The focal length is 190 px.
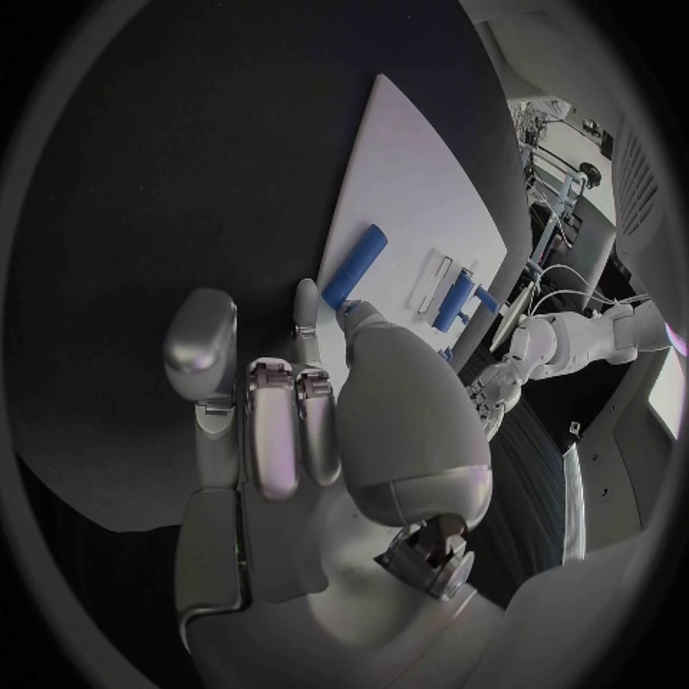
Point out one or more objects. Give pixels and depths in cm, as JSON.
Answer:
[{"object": "rod", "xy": [355, 267], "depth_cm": 12.0}]

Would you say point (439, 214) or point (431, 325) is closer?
point (439, 214)

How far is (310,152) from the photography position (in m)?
0.08

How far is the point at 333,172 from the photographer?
9.1 centimetres

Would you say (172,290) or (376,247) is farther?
(376,247)

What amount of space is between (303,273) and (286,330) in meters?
0.04

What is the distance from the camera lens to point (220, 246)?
3.24 inches

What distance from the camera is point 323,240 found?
0.11 meters

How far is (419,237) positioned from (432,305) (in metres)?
0.07

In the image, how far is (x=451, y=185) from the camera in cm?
13.0

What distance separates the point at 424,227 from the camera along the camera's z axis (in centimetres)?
14.2

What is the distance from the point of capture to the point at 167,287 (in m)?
0.07

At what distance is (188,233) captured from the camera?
0.07 meters

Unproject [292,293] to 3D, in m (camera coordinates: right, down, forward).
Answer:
(-0.031, -0.027, 0.123)

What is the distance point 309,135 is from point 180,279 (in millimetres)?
87

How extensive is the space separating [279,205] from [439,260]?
0.17 meters

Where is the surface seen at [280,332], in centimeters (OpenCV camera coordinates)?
(-4.3, -0.7, 13.7)

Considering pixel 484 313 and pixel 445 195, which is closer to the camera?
pixel 445 195
